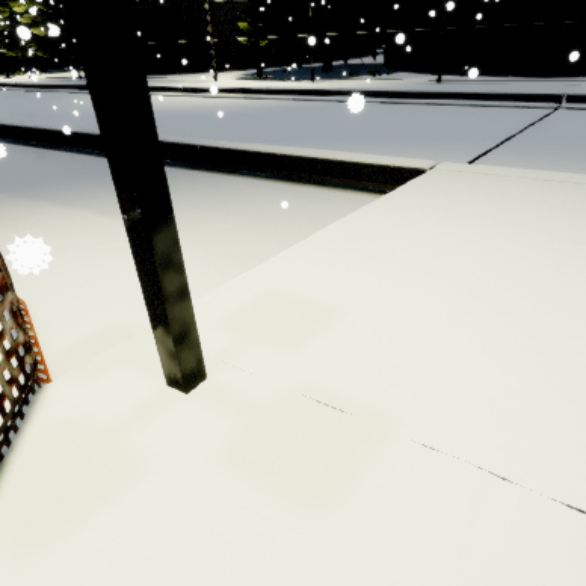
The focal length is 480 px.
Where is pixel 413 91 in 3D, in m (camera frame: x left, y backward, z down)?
(-3.36, -14.56, -5.49)

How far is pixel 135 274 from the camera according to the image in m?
4.74

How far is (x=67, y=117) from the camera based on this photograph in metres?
16.3

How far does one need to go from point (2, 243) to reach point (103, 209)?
2079 millimetres

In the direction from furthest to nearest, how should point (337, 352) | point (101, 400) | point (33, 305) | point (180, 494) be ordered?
1. point (33, 305)
2. point (337, 352)
3. point (101, 400)
4. point (180, 494)

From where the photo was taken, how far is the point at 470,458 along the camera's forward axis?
218cm

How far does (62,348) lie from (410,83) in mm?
16899

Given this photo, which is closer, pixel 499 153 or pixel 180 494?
pixel 180 494

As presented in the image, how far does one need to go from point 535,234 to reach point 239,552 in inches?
159

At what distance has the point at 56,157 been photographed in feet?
38.5

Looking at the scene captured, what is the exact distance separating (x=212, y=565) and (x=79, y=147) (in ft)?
39.4

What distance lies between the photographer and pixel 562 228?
4.72 meters

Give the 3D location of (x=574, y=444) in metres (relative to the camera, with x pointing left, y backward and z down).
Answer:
(-1.36, -2.23, 0.73)

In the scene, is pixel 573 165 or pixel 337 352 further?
pixel 573 165

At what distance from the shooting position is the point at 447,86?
16.5 metres

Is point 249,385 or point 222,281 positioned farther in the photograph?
point 222,281

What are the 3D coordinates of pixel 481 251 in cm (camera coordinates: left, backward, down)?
(-166, -437, -34)

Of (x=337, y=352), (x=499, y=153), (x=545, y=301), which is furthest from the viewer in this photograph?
(x=499, y=153)

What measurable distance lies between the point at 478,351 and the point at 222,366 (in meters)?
1.60

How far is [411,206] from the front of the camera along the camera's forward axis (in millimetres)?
5603

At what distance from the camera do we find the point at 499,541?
5.85 feet

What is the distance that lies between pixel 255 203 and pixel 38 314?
4207 millimetres

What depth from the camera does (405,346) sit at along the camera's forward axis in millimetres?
3064
